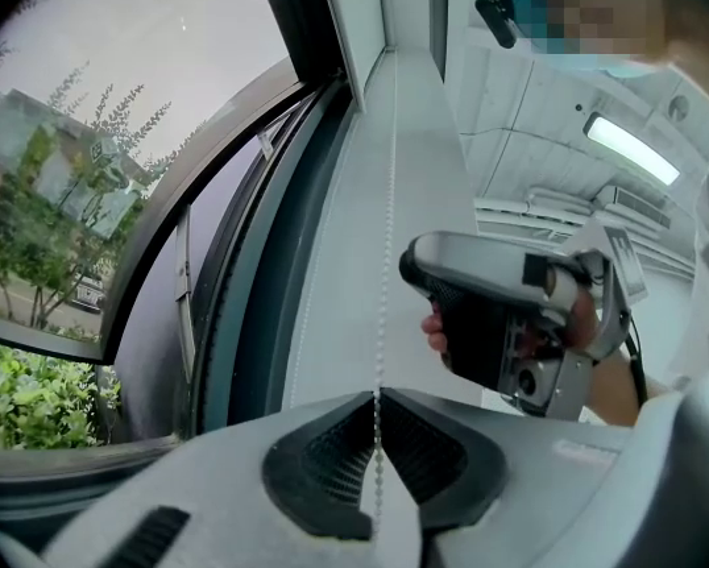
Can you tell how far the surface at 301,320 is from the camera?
0.244 metres
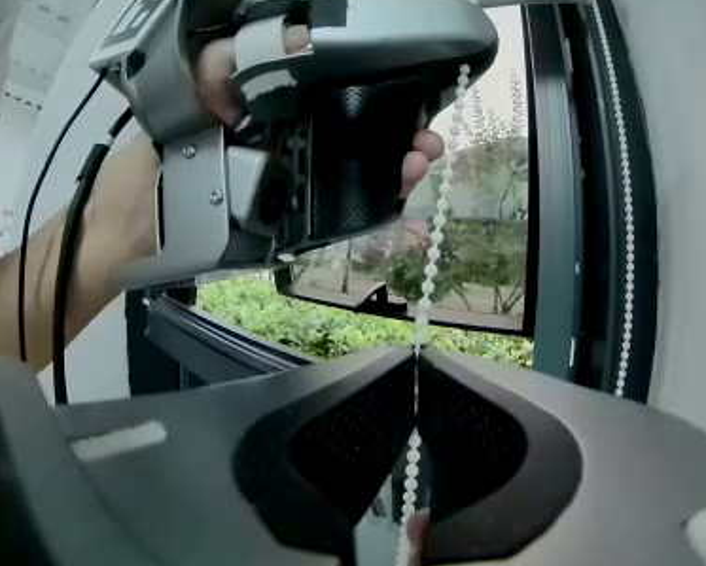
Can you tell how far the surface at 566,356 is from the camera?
0.188 metres
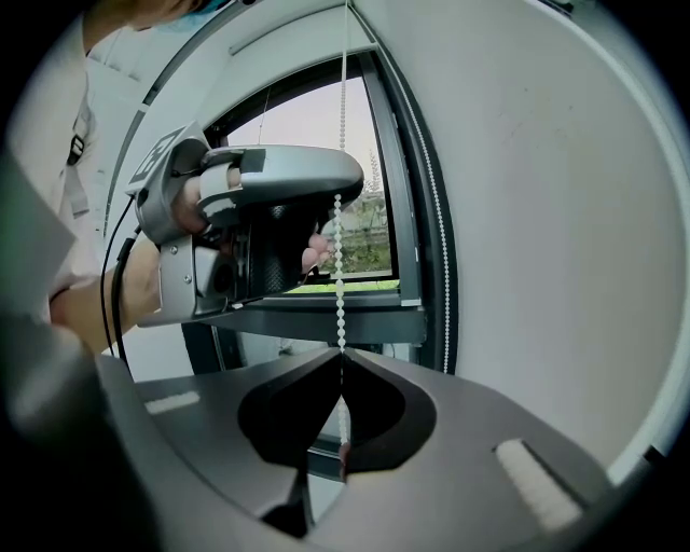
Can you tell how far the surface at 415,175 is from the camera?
0.255 metres
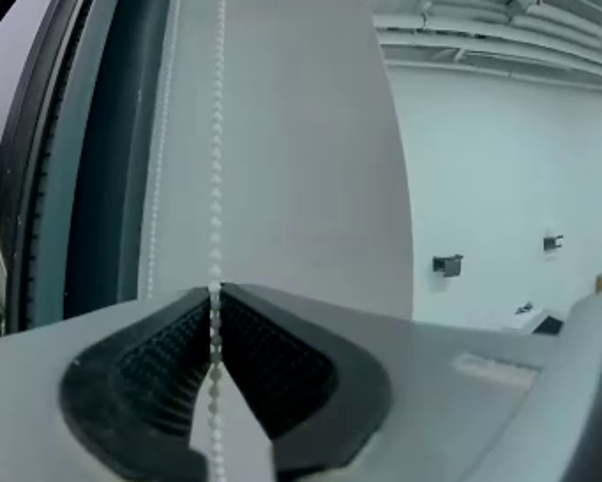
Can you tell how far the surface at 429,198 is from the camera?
1.882 metres
